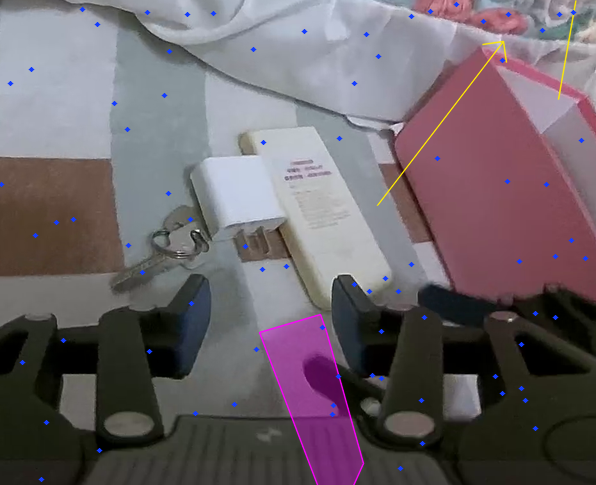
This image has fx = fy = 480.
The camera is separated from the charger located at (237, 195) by 25.6 cm.
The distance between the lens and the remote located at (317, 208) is 28.8 cm.
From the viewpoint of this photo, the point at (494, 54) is 30.5 cm away.
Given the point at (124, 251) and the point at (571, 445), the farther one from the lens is the point at (124, 251).
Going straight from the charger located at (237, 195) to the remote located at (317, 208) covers 5.5 cm.
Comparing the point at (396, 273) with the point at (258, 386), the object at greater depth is the point at (396, 273).
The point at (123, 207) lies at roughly 24.6 cm from the camera.
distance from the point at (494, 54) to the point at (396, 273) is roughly 17.1 cm
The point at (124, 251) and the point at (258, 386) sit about 9.6 cm from each other.
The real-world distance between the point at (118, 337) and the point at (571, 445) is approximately 8.1 cm.
